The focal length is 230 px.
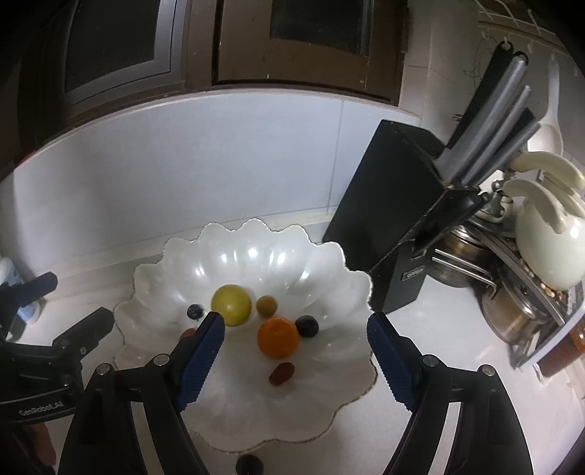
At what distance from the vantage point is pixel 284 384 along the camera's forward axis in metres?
0.202

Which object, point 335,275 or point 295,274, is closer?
point 335,275

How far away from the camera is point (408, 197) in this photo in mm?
193

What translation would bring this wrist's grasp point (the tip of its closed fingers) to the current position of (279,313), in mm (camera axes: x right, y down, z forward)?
(-21, 42, 146)

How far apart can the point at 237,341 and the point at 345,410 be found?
0.473ft

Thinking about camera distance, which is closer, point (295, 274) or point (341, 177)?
point (295, 274)

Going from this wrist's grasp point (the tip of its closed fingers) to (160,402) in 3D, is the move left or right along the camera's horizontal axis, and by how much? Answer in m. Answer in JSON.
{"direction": "left", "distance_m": 0.043}

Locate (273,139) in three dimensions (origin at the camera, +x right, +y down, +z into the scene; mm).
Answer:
(-30, -149, 275)

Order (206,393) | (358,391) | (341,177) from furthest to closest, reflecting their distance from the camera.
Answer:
(341,177) → (206,393) → (358,391)

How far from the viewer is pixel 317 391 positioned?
184 millimetres

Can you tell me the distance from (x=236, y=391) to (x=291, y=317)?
113 mm

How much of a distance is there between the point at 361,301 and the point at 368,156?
0.164 metres

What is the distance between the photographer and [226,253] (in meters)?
0.306

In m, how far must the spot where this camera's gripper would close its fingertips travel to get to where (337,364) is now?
0.117

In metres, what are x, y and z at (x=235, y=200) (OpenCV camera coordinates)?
(-0.087, -0.072, 0.312)

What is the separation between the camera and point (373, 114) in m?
0.298

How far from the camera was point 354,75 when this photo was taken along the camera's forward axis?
30.1 centimetres

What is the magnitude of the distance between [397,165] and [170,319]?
30.9cm

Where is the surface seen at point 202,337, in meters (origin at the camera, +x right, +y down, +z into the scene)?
(-0.040, 0.037, 0.086)

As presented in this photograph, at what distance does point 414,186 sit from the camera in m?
0.183

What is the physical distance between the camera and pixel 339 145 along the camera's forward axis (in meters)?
0.317

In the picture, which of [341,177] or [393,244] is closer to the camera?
[393,244]

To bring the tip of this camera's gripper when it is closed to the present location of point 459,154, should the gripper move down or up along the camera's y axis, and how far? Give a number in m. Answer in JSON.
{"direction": "up", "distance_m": 0.112}

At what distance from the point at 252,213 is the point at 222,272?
100 millimetres

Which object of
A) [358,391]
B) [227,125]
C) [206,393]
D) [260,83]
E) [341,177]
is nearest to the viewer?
[358,391]

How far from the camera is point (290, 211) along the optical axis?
1.188 feet

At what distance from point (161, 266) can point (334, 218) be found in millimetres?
254
